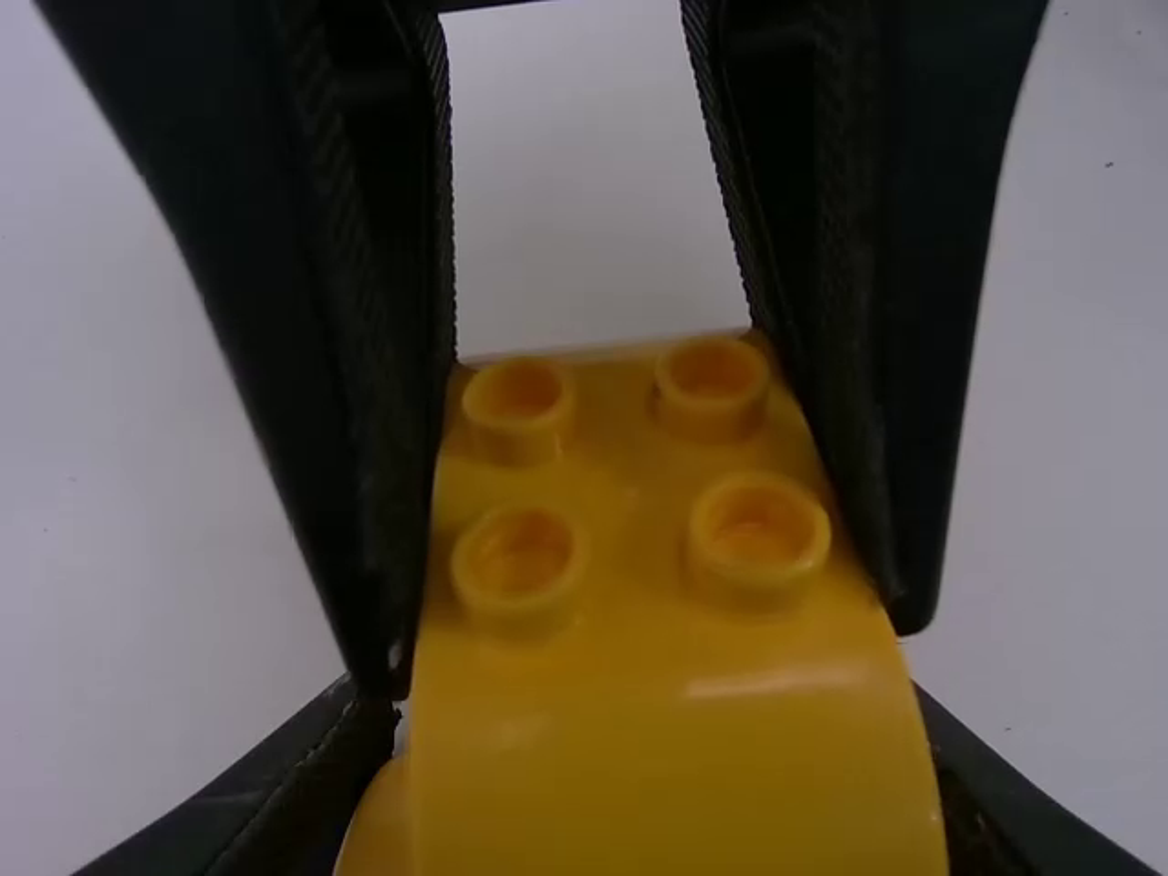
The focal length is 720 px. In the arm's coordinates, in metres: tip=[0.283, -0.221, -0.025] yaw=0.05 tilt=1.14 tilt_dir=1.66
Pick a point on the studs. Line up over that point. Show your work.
Studs: pixel (760, 530)
Spot straight below the gripper: (603, 703)
Offset right in the image ≈ 0.017 m
Offset up in the image ≈ -0.003 m
Image right, in the arm's axes = (cos(yaw), sin(yaw)) = (cos(0.05), sin(0.05)) = (0.999, 0.050)
Image up, in the arm's axes = (-sin(yaw), cos(yaw)) = (-0.050, 0.999)
Move = offset right × image right + offset up × image up = 0.017 × (0.999, 0.050) + (-0.003) × (-0.050, 0.999) = (0.017, -0.002) m
Target = tip + move = (0.283, -0.221) + (0.017, -0.002) = (0.300, -0.223) m
Length of the move = √(0.017² + (-0.002)²) = 0.017 m
Lined up already (within 0.02 m)? 0.017 < 0.02, so yes
